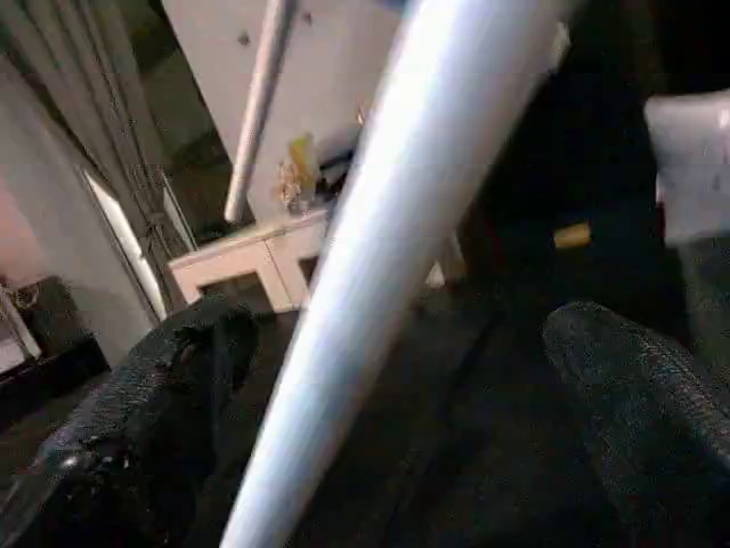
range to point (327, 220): 74.3 centimeters
